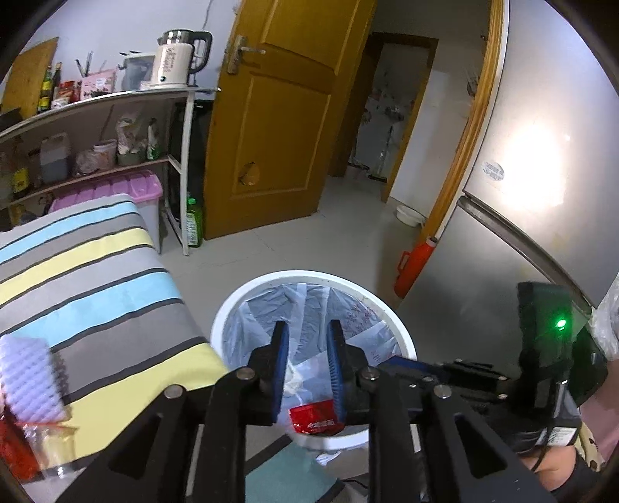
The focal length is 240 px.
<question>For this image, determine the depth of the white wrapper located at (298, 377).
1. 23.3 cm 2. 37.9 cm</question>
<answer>2</answer>
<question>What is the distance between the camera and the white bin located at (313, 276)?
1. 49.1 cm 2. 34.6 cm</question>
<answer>2</answer>
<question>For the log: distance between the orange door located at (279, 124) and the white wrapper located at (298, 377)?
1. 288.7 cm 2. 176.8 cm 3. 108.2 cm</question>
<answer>3</answer>
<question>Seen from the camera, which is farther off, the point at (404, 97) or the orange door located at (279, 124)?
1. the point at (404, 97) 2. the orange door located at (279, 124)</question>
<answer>1</answer>
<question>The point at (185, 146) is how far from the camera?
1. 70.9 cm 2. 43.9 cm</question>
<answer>1</answer>
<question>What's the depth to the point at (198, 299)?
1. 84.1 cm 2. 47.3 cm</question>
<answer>1</answer>
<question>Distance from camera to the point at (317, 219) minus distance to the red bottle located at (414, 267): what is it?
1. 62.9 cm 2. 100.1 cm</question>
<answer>1</answer>
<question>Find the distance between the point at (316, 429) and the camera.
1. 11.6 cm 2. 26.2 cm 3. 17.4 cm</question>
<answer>2</answer>
